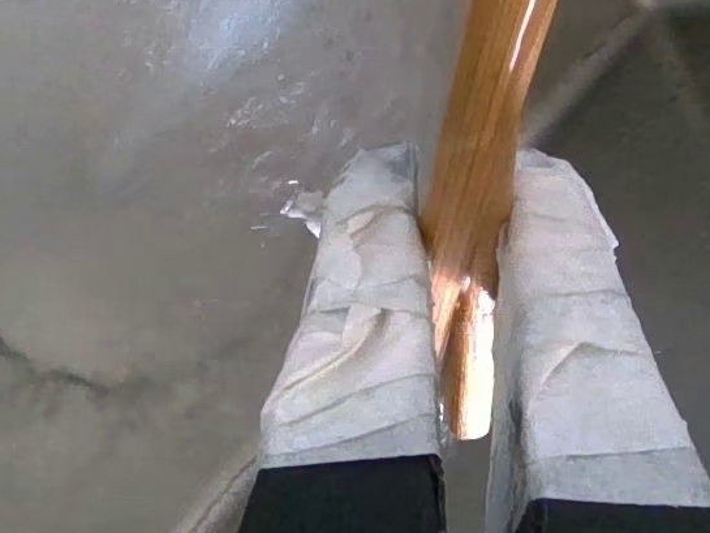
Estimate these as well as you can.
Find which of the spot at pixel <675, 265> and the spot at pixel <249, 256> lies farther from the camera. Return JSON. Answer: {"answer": "spot at pixel <249, 256>"}
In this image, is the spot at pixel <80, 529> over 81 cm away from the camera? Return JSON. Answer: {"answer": false}
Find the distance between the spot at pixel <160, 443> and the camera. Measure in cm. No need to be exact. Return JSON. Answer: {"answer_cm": 39}
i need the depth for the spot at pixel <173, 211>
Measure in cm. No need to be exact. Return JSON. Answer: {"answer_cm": 38}
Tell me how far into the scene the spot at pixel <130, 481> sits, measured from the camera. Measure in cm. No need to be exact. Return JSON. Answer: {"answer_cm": 38}
